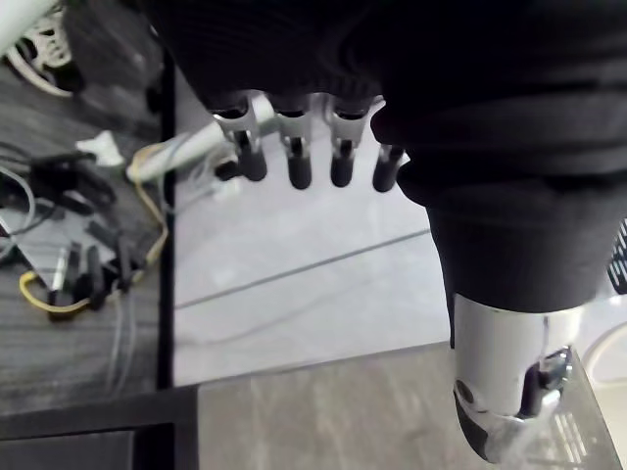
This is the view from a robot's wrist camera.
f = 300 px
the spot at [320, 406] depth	0.11 m
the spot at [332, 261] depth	0.64 m
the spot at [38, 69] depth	0.62 m
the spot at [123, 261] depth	0.68 m
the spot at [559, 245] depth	0.05 m
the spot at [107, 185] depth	0.69 m
